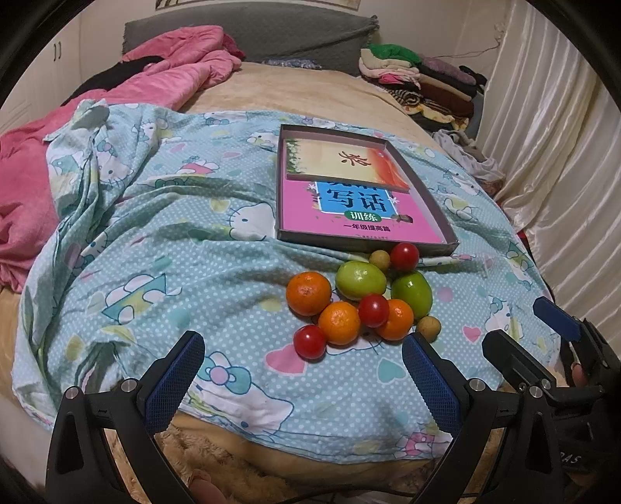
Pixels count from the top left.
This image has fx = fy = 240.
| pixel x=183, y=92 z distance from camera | 45.5 cm |
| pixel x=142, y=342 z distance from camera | 15.2 cm |
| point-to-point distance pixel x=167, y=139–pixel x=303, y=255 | 38.6 cm |
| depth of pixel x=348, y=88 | 89.0 cm |
